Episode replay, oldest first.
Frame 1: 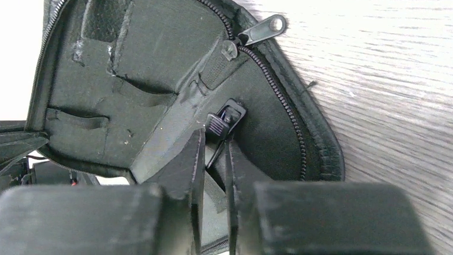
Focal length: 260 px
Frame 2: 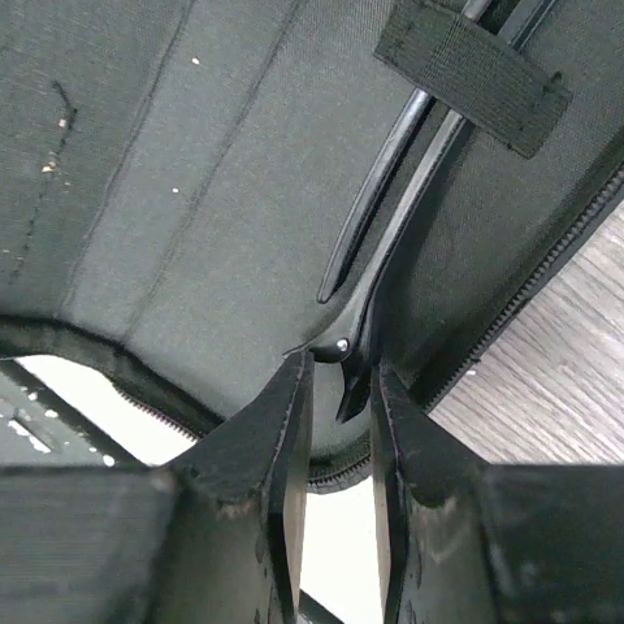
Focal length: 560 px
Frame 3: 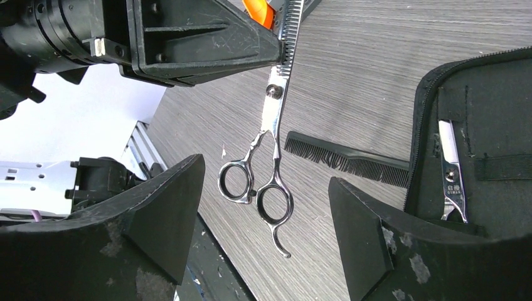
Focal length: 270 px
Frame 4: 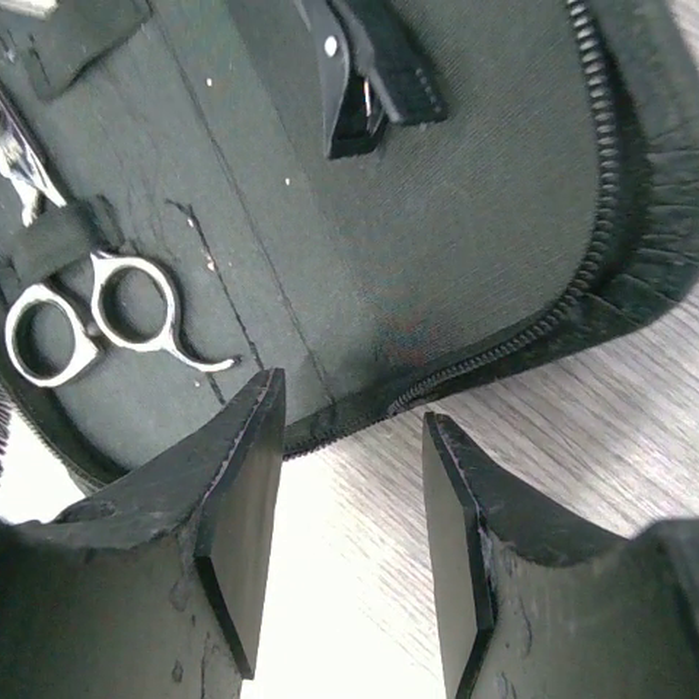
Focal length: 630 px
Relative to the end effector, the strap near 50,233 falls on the left.
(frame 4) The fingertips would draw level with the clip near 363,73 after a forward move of 4.7 cm.
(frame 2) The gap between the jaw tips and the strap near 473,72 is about 8.0 cm.
